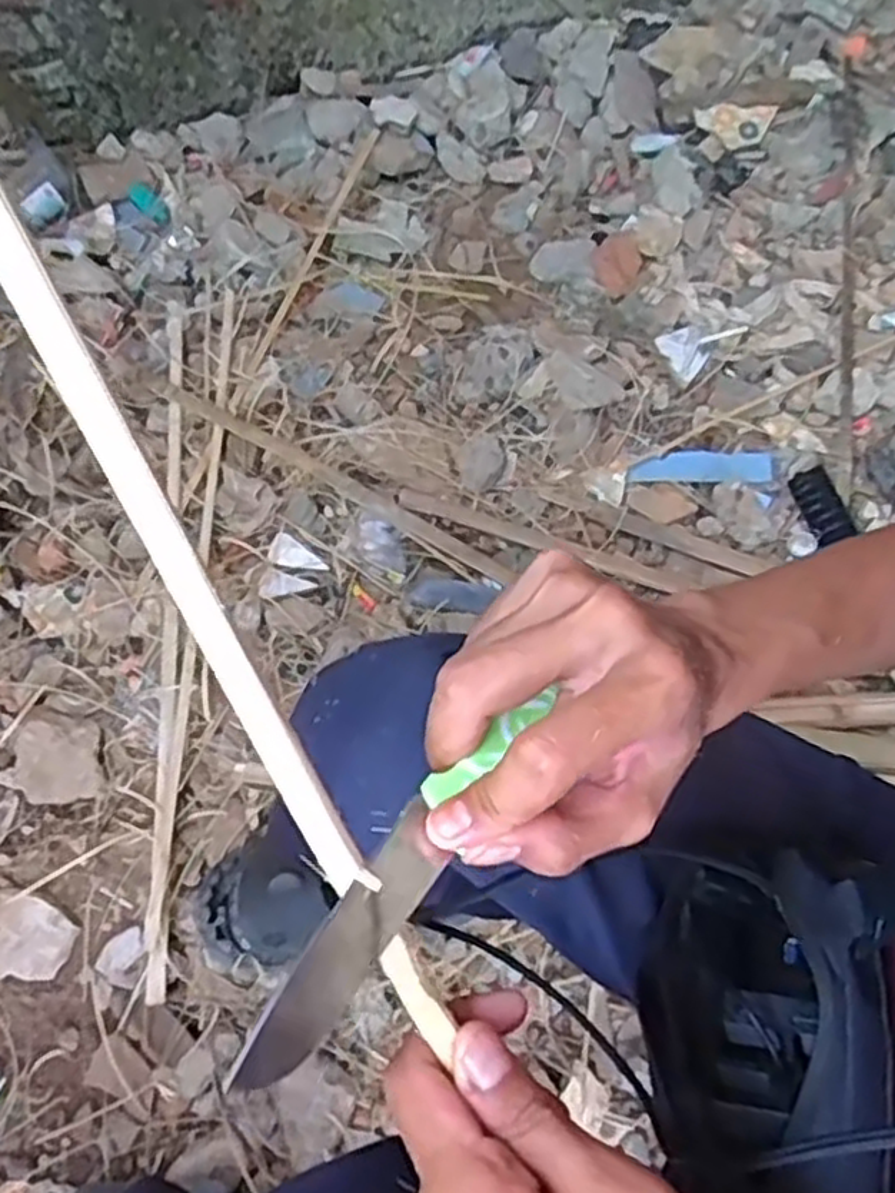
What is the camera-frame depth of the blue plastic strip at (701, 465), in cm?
115.3
